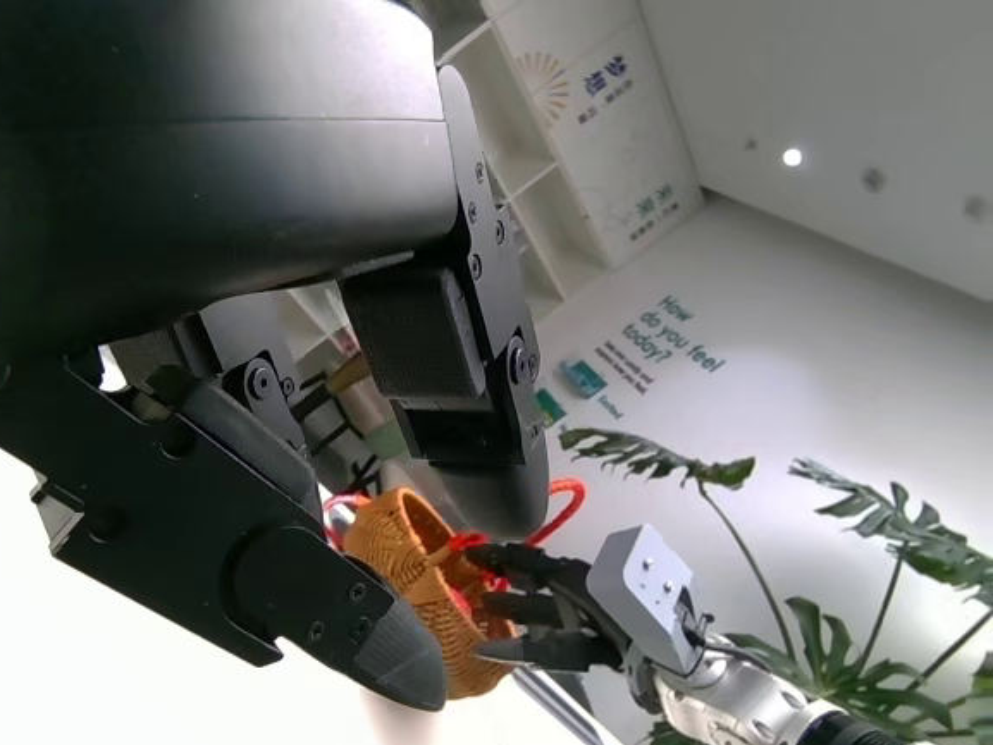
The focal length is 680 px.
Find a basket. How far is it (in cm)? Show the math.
Location: (398, 534)
Edge pixels: (371, 501), (497, 682)
Span in pixels = sqrt((497 - 371)^2 + (682 - 501)^2) = 221 px
Actual span: about 17.7 cm
Distance from the camera = focal length * actual span / span in pixels = 680 * 17.7 / 221 = 54.5 cm
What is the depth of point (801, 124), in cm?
330.6
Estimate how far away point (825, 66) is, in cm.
298.5
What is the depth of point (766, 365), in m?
3.360
